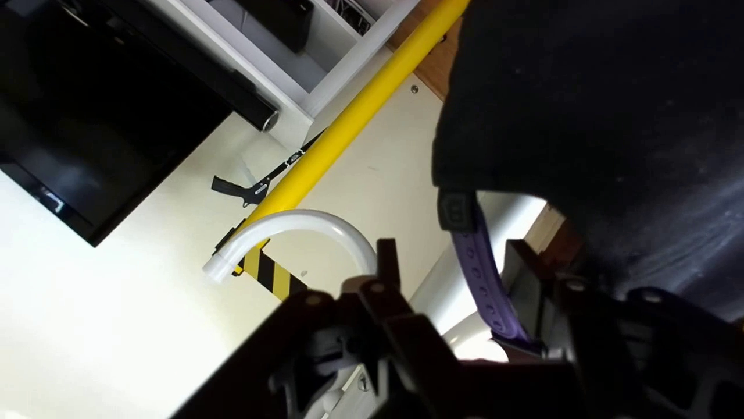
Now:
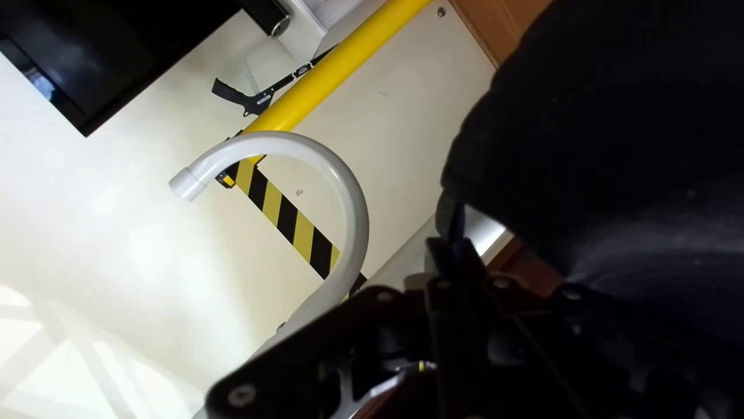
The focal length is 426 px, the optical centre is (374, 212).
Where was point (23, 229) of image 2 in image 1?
[32, 350]
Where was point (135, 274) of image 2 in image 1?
[146, 381]
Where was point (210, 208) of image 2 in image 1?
[217, 301]
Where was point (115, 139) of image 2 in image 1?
[121, 246]
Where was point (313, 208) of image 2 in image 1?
[319, 287]
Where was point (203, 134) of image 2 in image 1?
[205, 230]
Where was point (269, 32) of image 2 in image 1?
[261, 128]
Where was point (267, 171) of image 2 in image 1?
[273, 254]
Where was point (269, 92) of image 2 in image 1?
[266, 181]
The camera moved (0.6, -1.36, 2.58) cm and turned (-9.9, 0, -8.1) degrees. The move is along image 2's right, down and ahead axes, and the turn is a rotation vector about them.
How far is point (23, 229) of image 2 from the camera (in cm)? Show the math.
Same point in image 1: (32, 350)
Lens distortion: small
With the camera's turn undone = (32, 350) rotated by (9.9, 0, 8.1) degrees = (32, 225)
Parallax in x = 32 - 23 = 9 px, too small to triangulate
Estimated depth ≈ 125.9 cm
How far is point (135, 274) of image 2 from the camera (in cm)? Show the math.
Same point in image 1: (146, 381)
Lens distortion: small
With the camera's turn undone = (146, 381) rotated by (9.9, 0, 8.1) degrees = (141, 269)
Parallax in x = 141 - 135 = 6 px, too small to triangulate
Estimated depth ≈ 138.1 cm
